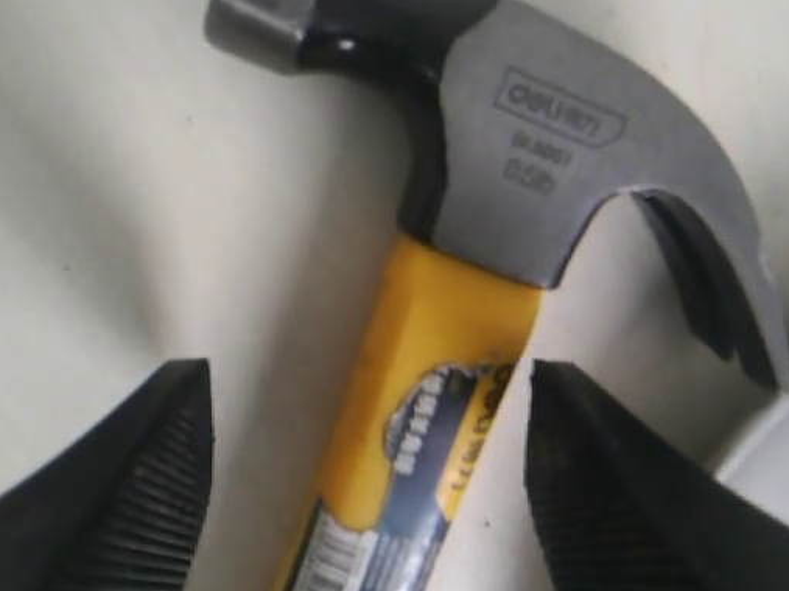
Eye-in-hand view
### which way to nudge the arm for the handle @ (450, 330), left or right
right

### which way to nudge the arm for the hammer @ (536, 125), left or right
right

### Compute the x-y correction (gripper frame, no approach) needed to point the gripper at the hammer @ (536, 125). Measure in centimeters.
right: 2.3cm, then up: 4.4cm

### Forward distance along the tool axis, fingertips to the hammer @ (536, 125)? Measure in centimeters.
0.8cm

